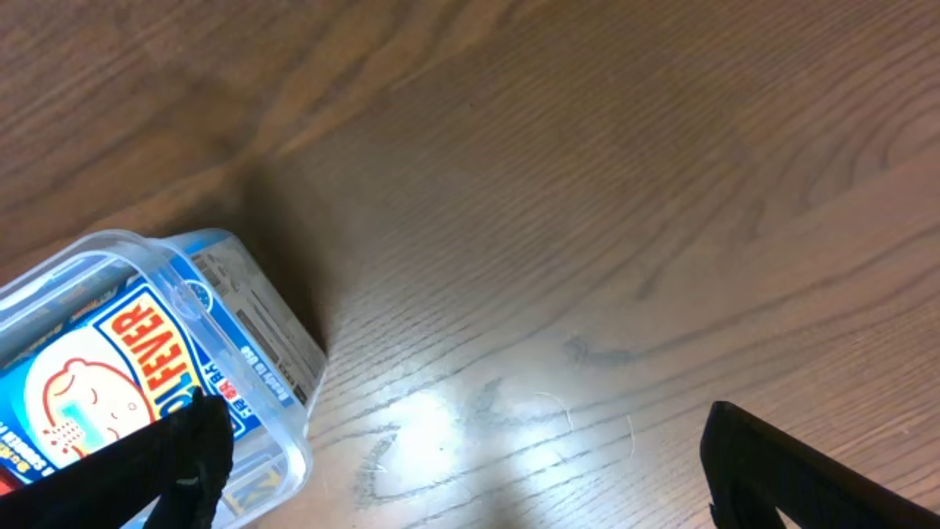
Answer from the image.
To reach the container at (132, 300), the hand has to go left.
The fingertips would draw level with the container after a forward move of thirteen centimetres.
